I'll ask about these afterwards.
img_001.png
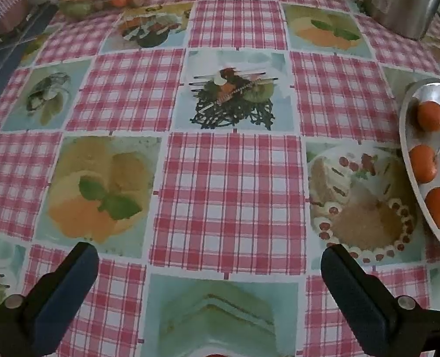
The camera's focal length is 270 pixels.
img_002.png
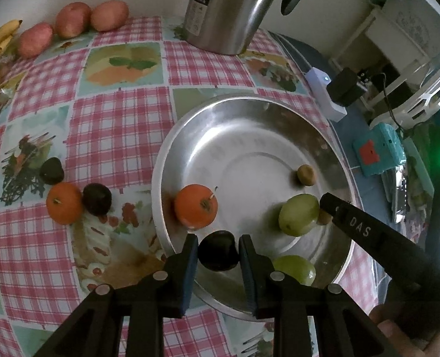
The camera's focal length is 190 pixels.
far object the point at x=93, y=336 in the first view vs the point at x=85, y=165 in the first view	The point at x=85, y=165 in the first view.
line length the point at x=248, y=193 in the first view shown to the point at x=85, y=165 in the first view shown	15 cm.
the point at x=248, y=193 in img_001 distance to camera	22 cm.
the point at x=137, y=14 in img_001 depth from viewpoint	34 cm.
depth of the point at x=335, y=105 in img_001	25 cm.
